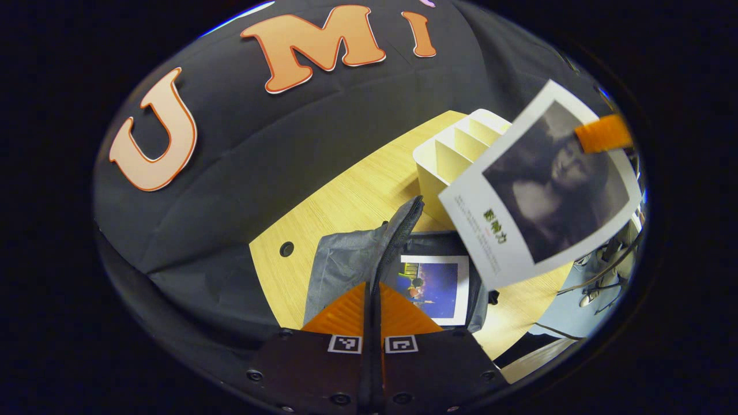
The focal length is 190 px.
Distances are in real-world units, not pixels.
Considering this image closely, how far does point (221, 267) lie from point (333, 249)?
49.1cm

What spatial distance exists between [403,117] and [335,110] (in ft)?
1.03

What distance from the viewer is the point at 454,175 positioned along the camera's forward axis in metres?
0.41

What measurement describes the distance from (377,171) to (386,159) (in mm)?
71

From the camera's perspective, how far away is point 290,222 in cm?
57.2

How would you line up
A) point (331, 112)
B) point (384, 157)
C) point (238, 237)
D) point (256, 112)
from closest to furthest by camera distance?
1. point (256, 112)
2. point (331, 112)
3. point (238, 237)
4. point (384, 157)

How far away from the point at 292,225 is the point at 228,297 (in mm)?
473

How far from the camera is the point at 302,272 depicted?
44.8cm

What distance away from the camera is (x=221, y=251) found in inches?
18.47

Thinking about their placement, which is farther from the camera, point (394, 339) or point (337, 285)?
point (337, 285)

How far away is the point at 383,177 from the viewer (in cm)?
59.5

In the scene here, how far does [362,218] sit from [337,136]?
0.29m

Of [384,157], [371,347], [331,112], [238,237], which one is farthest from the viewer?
[384,157]

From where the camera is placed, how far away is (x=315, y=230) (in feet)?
1.73

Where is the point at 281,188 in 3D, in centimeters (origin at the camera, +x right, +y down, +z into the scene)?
(-26.0, -7.6, 50.8)

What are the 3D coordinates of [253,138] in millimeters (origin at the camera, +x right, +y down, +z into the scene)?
(-268, -194, 344)

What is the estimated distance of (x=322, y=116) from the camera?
42.7 centimetres

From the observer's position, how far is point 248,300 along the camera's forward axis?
53.8 centimetres

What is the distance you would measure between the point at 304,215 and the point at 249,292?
0.44 meters

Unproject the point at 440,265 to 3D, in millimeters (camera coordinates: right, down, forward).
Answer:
(138, 117, 316)

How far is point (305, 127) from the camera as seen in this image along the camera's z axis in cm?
41.9

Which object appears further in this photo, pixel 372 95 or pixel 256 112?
pixel 372 95

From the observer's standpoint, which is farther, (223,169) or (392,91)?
(392,91)
